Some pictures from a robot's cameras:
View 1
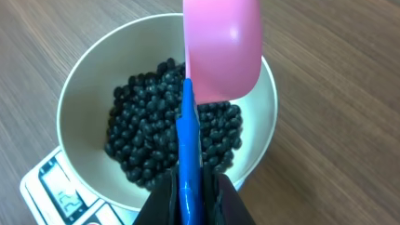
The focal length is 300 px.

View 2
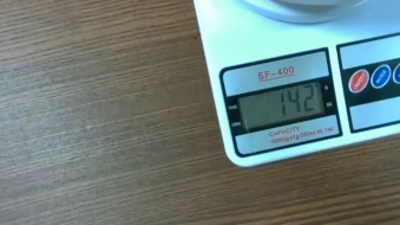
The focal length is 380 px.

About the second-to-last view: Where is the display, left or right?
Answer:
Left
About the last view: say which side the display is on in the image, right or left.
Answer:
Right
